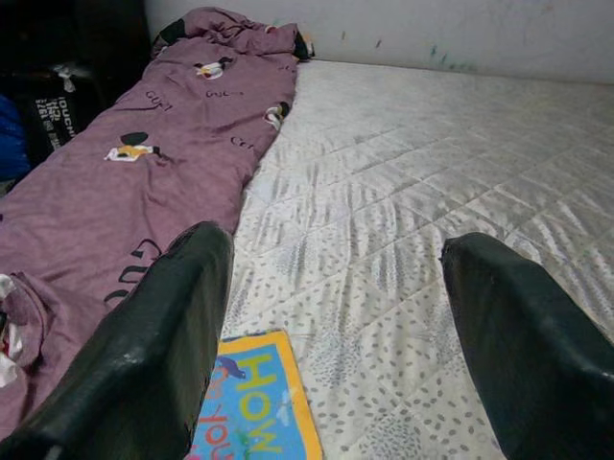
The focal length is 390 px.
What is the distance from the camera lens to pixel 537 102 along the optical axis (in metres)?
1.173

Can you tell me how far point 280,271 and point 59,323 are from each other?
0.279m

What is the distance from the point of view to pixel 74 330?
1.295 ft

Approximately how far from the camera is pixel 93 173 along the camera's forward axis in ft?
2.376

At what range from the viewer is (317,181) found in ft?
2.514

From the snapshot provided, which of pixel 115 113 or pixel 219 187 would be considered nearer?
pixel 219 187

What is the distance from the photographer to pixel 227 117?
90.0 centimetres

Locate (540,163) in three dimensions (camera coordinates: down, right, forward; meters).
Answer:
(-0.141, 0.520, 0.874)

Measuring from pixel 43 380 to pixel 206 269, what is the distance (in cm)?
39.7

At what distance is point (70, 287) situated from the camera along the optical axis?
503 millimetres

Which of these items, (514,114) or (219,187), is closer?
(219,187)

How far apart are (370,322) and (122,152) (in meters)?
0.601

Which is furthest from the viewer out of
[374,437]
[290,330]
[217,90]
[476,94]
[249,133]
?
[476,94]

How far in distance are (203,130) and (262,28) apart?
0.654 m

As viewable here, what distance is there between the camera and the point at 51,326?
0.405 m

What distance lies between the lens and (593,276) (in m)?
0.599

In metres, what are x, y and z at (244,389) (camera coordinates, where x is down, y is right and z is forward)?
(0.179, -0.070, 0.429)
